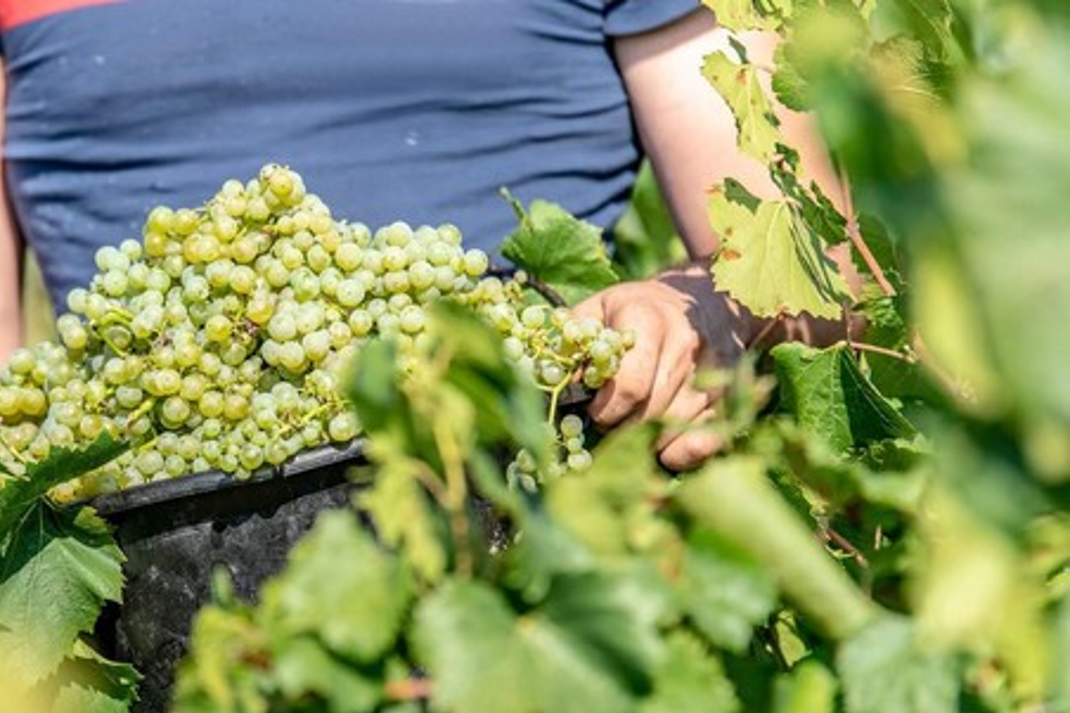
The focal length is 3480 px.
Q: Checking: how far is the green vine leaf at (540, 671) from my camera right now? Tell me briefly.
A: It's about 1.55 metres away.
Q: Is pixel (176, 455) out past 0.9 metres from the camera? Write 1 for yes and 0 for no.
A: 1
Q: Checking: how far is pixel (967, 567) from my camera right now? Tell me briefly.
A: Somewhere near 1.48 metres.
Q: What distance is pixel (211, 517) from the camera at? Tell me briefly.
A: 2.08 metres.
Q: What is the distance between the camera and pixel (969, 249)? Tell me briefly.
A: Roughly 1.41 metres from the viewpoint.
